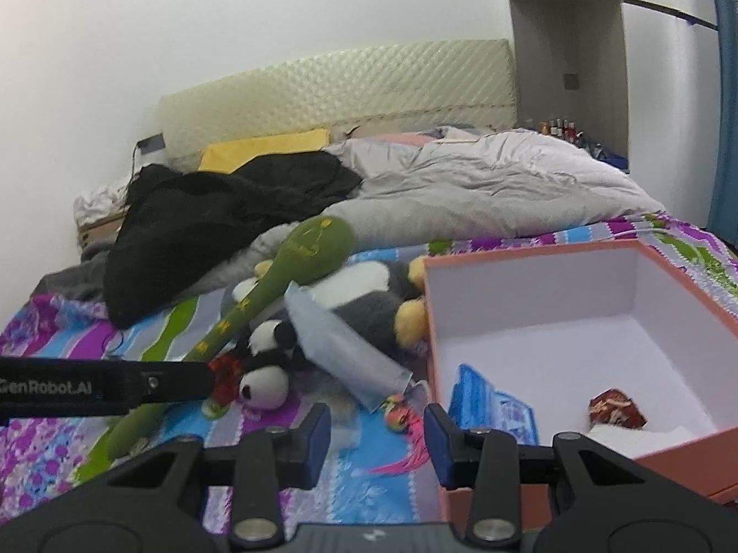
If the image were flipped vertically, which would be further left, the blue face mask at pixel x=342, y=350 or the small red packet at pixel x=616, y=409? the blue face mask
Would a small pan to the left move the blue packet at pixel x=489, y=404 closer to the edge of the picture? yes
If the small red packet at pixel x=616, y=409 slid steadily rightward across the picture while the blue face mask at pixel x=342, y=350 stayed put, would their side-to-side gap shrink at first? no
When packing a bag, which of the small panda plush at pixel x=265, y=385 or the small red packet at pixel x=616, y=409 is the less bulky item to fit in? the small red packet
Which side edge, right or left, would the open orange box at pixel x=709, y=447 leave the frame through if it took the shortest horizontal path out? right
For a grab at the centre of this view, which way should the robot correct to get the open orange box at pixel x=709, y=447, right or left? right
